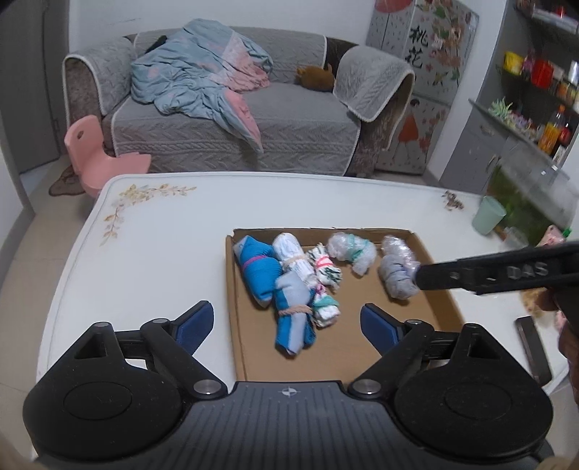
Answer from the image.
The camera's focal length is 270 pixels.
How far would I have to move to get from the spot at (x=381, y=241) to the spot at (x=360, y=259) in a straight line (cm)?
7.0 cm or so.
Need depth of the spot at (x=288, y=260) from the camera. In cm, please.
Estimated at 34.7 cm.
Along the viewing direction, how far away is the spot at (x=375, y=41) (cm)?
Roughly 117.0 cm.
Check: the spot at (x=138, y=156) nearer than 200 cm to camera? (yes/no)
Yes
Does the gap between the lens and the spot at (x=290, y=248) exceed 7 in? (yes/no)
Yes
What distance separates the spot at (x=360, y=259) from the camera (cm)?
The spot at (x=360, y=259) sits about 37.5 cm away.
